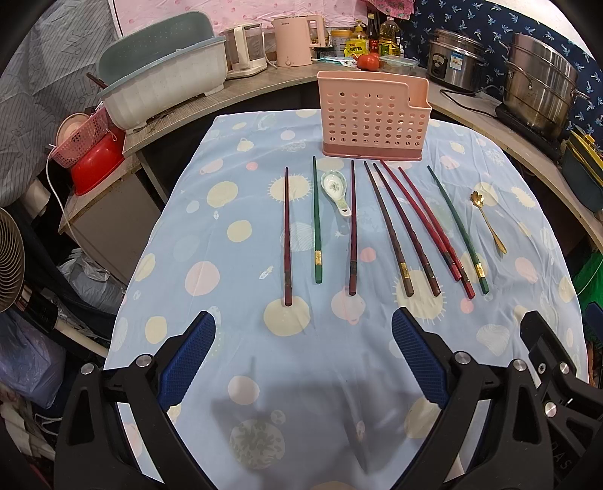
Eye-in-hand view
Question: Could you tell me how far apart the point at (186, 222) and the point at (115, 261) really are?
Options: 23.4 inches | 37.5 inches
Answer: 23.4 inches

Question: Where along the depth axis is the point at (115, 261), counting from the camera?
Options: 12.0 inches | 25.1 inches
Answer: 25.1 inches

Question: Where along the depth axis is the point at (186, 222), counting from the camera?
Options: 6.3 inches | 12.6 inches | 50.3 inches | 25.2 inches
Answer: 12.6 inches

Question: am i right that the point at (450, 192) is further from camera than the point at (485, 273)
Options: No | Yes
Answer: Yes

Question: Tell me the distance from the viewpoint to the point at (314, 212).
Options: 18.2 inches | 12.2 inches | 5.4 inches | 8.1 inches
Answer: 12.2 inches

Question: Along the viewing direction, how far away is the point at (461, 221)?
Options: 10.9 inches | 6.7 inches
Answer: 10.9 inches

Question: how about the point at (464, 233), is it farther than 20 inches from the camera
Options: No | Yes
Answer: No

